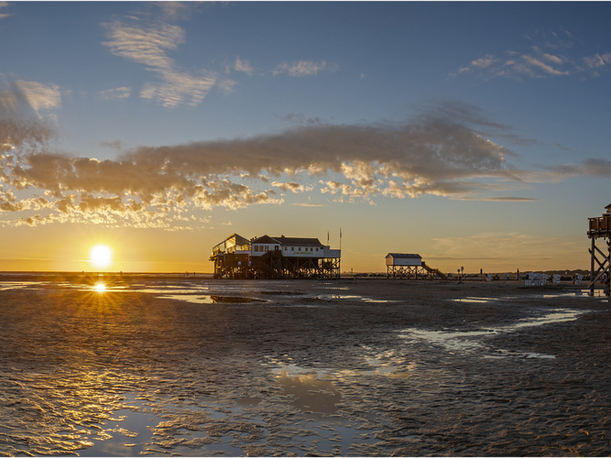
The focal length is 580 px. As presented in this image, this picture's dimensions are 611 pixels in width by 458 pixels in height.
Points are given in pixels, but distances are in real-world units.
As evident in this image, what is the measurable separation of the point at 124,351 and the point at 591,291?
40835 millimetres

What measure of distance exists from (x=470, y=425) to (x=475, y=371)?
146 inches

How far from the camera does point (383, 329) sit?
59.3 feet

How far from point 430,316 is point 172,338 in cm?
1129

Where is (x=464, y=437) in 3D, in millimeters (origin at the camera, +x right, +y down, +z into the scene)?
(1824, 2400, 6712)

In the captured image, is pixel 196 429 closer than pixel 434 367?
Yes

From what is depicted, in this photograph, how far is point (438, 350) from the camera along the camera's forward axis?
13469 mm

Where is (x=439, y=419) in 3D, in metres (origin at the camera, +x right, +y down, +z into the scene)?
(1.71, 2.45, 7.49)

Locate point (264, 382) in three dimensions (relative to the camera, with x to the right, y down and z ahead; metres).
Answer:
(-0.71, 2.60, 9.72)

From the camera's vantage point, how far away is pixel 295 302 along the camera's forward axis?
102ft

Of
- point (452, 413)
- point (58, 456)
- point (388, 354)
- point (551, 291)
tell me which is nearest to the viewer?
point (58, 456)

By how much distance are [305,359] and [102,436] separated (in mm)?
6039

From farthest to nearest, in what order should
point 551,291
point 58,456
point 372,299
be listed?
point 551,291 → point 372,299 → point 58,456

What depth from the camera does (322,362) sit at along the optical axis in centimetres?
1183

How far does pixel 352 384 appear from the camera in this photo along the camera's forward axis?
9621 millimetres

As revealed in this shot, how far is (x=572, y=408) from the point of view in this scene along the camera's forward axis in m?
7.90

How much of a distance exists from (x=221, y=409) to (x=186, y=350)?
5.60 metres

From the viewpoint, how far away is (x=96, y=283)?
64743 millimetres

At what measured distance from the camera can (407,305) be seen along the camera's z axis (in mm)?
29586

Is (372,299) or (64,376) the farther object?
(372,299)

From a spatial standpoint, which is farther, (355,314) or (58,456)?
(355,314)

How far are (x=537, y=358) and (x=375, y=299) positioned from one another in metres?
23.7

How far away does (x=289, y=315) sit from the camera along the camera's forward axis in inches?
896
